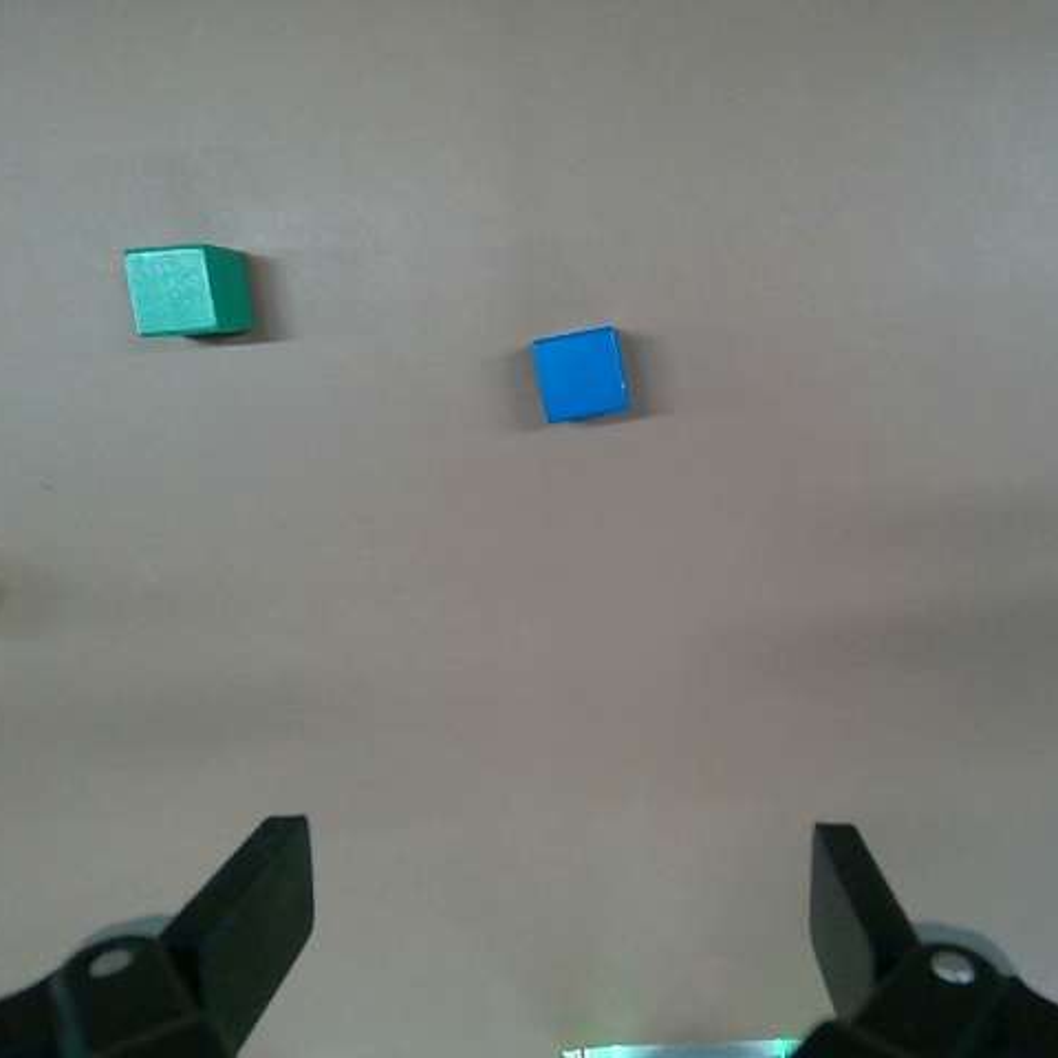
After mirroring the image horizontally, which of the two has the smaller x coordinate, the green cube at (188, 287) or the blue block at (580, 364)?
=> the blue block
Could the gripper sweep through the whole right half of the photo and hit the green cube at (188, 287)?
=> no
